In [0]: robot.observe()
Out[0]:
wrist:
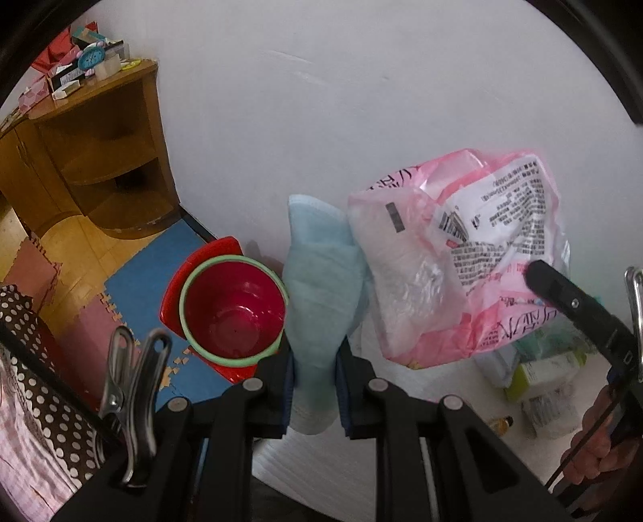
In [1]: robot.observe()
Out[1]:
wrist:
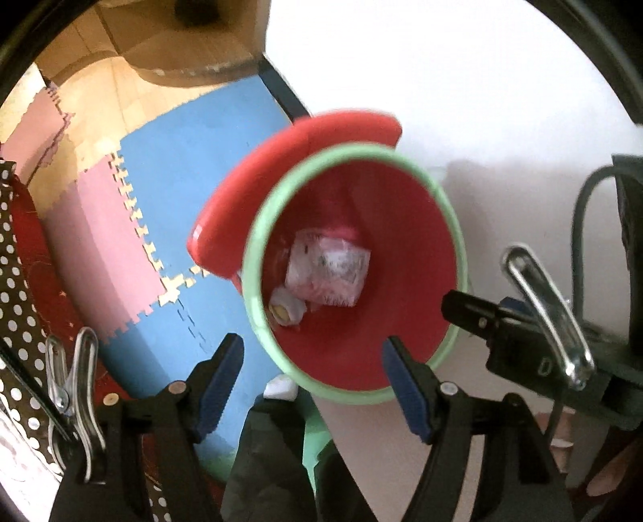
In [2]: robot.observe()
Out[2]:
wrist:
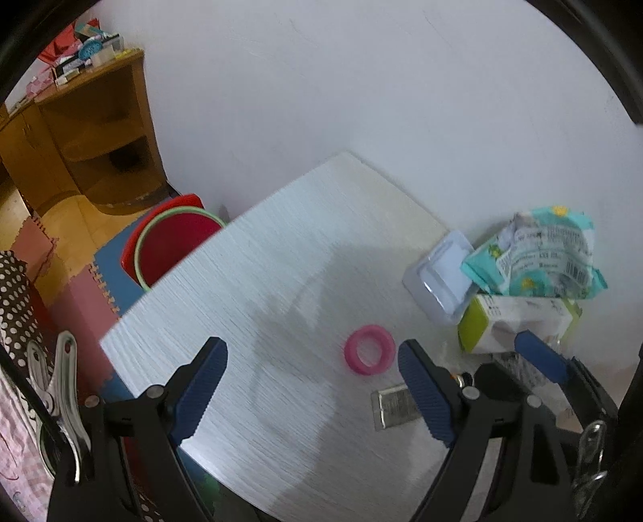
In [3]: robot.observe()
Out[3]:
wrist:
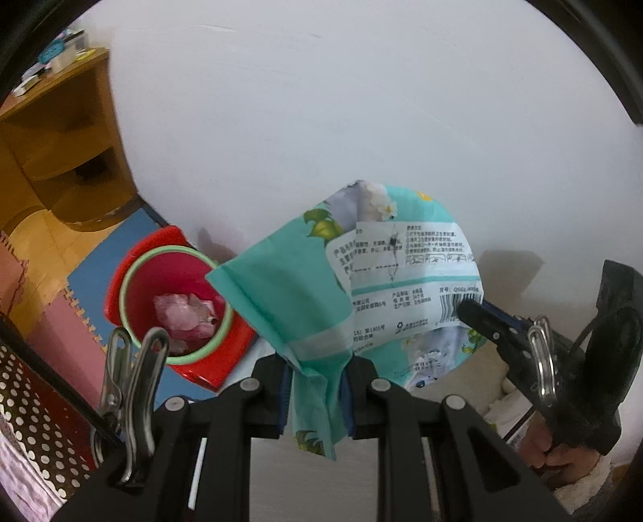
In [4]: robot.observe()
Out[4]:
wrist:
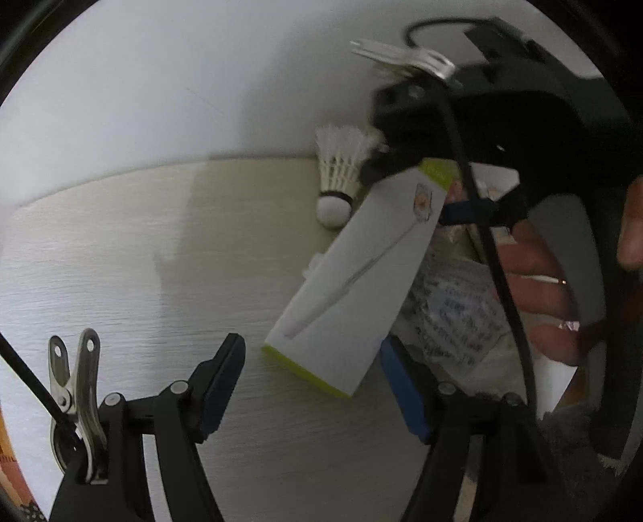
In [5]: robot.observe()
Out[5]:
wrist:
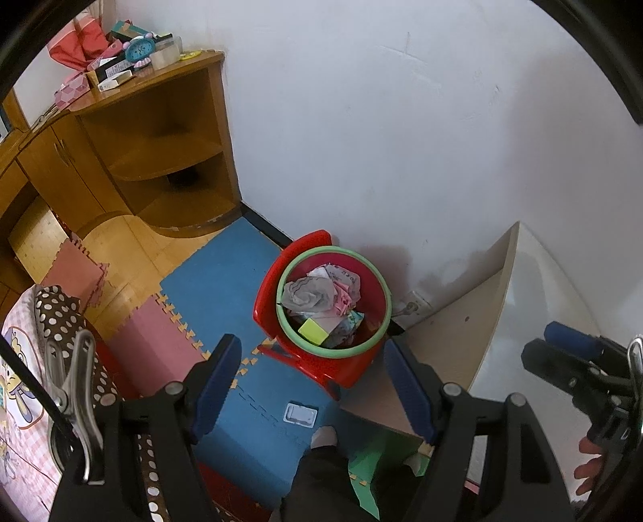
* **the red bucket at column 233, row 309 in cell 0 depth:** 741mm
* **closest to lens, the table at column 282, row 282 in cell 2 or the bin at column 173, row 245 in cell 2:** the table
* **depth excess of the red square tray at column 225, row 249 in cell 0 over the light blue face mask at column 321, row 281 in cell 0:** 493mm
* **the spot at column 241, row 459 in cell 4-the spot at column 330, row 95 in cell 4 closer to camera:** the spot at column 241, row 459 in cell 4
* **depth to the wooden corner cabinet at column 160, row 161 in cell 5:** 756mm
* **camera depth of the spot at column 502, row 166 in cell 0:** 110mm
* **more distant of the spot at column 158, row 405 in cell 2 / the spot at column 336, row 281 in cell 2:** the spot at column 336, row 281 in cell 2
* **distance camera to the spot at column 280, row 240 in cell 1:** 421mm
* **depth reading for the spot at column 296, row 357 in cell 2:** 208mm
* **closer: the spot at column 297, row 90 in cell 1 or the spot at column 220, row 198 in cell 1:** the spot at column 220, row 198 in cell 1
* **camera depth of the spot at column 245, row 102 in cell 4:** 224mm
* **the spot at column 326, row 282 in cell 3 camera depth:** 92mm
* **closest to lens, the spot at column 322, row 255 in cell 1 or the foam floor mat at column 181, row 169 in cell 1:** the spot at column 322, row 255 in cell 1
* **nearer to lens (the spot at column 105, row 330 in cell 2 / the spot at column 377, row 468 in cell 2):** the spot at column 377, row 468 in cell 2
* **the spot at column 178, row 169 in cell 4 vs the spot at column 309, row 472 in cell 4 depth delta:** 107mm
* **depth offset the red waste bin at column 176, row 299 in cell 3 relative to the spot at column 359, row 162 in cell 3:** 342mm
